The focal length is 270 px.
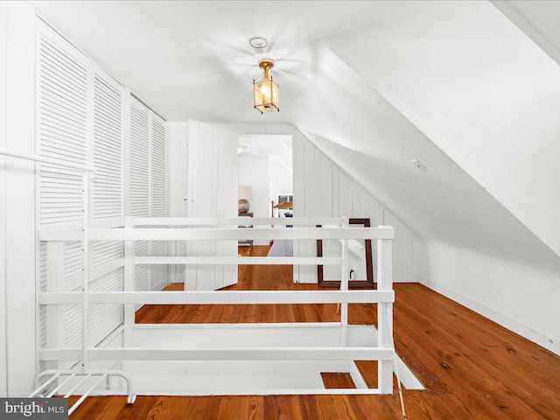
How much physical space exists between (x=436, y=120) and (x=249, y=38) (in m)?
1.16

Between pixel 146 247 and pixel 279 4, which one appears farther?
pixel 146 247

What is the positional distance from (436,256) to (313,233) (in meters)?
2.47

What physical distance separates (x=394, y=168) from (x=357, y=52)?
1.02 meters

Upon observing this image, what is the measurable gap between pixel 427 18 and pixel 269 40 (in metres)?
0.82

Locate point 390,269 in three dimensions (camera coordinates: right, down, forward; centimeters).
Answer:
(50, 27, 123)

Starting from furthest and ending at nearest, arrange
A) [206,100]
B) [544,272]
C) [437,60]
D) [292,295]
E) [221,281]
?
[221,281] → [206,100] → [544,272] → [437,60] → [292,295]

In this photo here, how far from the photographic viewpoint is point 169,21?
1.42 metres

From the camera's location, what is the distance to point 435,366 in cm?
164

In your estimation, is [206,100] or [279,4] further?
[206,100]

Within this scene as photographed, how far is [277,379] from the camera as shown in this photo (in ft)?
6.70

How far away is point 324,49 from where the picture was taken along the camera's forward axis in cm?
158

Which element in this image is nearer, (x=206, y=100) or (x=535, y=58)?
(x=535, y=58)

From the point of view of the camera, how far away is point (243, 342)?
7.02 ft

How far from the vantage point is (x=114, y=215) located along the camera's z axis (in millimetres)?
2154

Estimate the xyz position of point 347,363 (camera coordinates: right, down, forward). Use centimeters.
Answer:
(50, 114, 201)

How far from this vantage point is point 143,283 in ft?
8.71

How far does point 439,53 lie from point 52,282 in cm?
231

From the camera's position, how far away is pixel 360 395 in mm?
1201

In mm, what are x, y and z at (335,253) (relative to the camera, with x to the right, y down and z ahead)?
(676, 527, 3309)

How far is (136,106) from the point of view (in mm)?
2520

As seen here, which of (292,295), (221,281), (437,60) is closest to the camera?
(292,295)

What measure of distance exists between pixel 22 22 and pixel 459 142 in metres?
2.33
